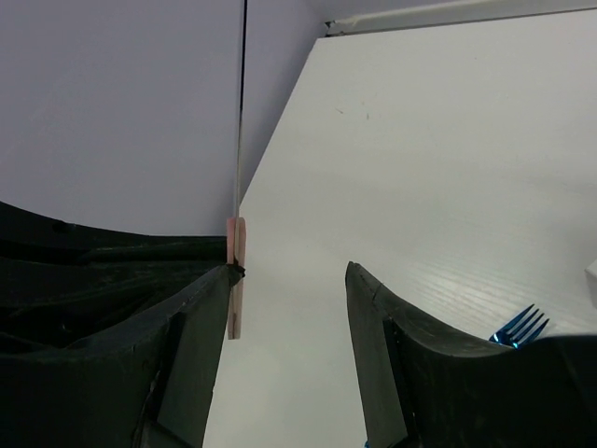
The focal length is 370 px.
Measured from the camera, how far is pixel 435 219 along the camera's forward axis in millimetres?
397

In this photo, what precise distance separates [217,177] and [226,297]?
0.50m

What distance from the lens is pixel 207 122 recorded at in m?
0.57

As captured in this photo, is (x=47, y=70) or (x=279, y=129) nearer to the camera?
(x=47, y=70)

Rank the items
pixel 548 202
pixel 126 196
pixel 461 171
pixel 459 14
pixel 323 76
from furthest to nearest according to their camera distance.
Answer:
pixel 323 76 > pixel 126 196 > pixel 459 14 > pixel 461 171 > pixel 548 202

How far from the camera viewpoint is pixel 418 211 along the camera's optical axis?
0.41 m

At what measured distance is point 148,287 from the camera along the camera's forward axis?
0.16 m

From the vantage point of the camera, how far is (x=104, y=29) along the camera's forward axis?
448 millimetres

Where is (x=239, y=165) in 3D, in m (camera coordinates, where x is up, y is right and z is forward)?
(0.102, -0.102, 0.617)

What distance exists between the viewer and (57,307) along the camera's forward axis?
0.15 m

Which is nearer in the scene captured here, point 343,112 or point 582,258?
point 582,258

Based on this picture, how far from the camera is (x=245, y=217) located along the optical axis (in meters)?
0.61

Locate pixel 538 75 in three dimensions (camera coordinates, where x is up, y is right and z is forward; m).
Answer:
(0.155, 0.244, 0.373)

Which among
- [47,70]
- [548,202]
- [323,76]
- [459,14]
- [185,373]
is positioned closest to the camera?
[185,373]

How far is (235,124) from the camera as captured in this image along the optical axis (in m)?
0.60

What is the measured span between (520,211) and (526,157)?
0.06 m

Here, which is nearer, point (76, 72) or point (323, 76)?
point (76, 72)

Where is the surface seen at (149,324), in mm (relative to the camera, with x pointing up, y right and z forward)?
(-23, -36, 87)

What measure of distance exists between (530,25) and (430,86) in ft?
0.38

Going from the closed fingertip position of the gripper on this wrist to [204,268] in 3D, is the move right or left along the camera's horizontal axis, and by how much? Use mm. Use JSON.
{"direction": "left", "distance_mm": 40}

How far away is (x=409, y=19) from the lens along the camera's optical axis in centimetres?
52.6

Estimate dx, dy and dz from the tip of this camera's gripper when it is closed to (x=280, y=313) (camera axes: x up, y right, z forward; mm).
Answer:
(-97, -22, 346)

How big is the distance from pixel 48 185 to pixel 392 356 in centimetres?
51.8

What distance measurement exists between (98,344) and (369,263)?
38.0 centimetres

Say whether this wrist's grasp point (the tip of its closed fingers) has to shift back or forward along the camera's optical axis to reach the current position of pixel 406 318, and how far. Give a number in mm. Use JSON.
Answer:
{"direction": "back", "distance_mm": 61}

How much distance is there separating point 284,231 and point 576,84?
0.37 m

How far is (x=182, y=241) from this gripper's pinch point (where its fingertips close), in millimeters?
61
